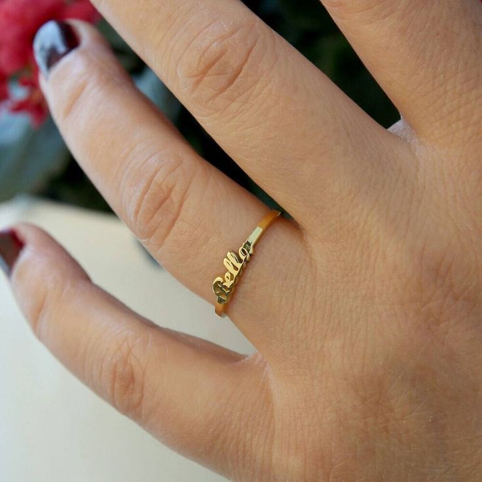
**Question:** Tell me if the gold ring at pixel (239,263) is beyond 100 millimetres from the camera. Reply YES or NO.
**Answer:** YES.

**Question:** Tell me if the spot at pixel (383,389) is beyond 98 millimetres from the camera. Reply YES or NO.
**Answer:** YES.

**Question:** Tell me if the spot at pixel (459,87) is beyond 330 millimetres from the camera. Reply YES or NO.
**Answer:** NO.

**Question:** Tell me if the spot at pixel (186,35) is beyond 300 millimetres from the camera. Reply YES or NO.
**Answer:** NO.

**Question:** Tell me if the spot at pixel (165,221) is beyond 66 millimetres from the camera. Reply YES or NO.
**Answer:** YES.

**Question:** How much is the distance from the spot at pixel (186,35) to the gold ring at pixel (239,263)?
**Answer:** About 3.9 centimetres apart.

